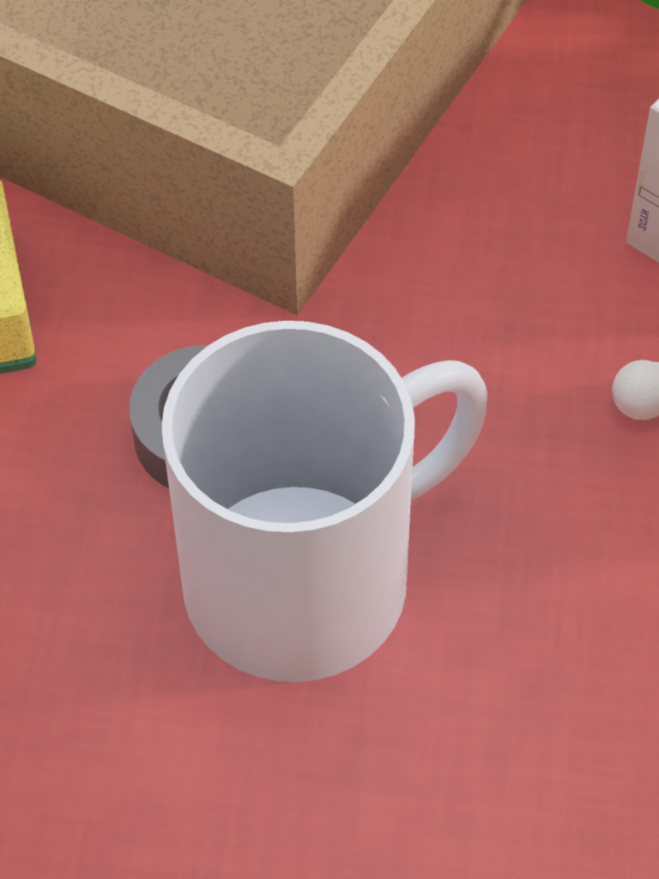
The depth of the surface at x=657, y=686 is 710 mm.
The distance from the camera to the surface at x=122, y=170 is 782 mm.
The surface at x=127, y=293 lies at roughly 801 mm from the camera.
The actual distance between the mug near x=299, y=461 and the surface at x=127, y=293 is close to 113 mm.
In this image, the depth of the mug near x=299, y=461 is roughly 734 mm.
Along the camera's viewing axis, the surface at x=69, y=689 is 711 mm out.
